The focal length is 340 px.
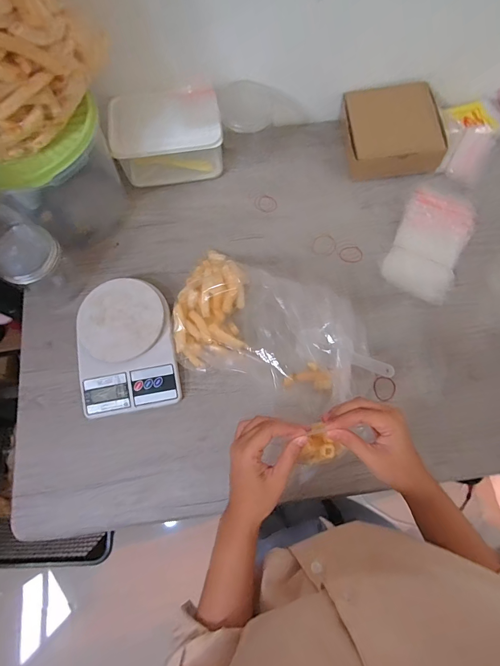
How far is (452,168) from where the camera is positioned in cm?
64.0

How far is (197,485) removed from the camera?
51.9cm

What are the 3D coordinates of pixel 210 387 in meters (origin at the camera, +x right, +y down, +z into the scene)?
(-0.064, 0.087, 0.543)

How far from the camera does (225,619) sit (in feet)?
1.017

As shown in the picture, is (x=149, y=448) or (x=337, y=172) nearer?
(x=149, y=448)

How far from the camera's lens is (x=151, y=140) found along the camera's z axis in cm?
56.8

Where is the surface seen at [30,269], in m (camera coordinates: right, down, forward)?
(-0.338, -0.098, 0.517)

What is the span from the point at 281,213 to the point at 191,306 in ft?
0.827

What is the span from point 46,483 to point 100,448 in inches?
3.44

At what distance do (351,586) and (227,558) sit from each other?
125mm

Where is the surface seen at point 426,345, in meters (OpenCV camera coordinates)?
(0.289, 0.021, 0.552)

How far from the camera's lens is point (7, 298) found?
1.968 feet

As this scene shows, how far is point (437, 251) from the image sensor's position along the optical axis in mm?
583

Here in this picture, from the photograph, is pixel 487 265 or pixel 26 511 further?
pixel 487 265

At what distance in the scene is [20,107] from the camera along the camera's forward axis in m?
0.411

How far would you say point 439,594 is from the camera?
0.825 feet

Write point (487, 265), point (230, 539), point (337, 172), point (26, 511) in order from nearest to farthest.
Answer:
point (230, 539)
point (26, 511)
point (487, 265)
point (337, 172)

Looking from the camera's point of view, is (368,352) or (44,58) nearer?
(44,58)

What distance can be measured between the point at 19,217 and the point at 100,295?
15.2cm

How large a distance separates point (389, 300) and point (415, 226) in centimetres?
13.9

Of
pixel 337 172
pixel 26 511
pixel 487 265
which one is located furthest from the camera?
pixel 337 172

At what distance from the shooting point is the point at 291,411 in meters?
0.515

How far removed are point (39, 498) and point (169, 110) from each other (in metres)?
0.654
